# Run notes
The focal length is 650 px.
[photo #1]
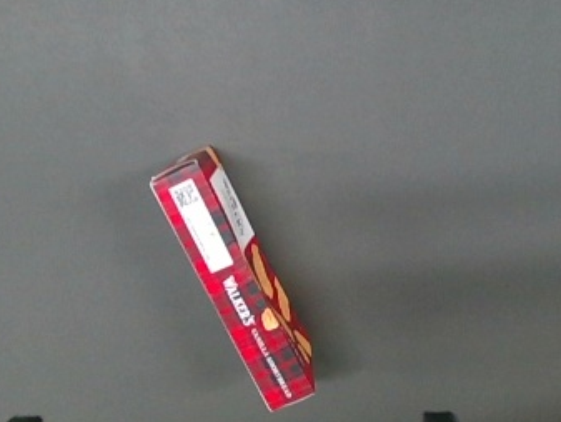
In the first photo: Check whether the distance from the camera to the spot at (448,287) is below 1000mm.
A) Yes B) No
A)
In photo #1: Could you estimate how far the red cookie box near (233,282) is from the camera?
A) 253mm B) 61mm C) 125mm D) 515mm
D)
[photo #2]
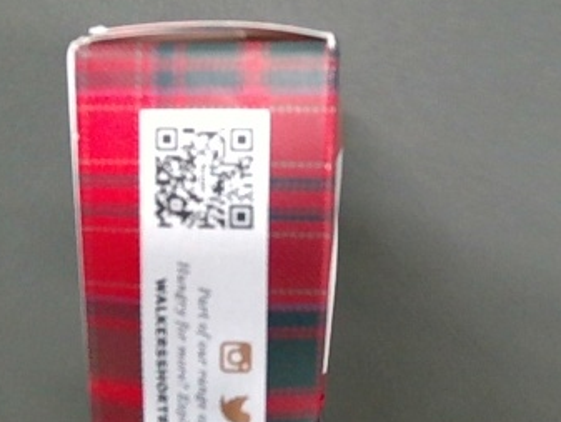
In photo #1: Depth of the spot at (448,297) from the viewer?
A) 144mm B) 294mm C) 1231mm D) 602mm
D)
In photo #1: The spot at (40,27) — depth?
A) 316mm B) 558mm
B)
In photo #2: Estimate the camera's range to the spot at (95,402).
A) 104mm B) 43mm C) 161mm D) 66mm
A)
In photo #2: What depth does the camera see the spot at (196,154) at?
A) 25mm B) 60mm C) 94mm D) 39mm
C)
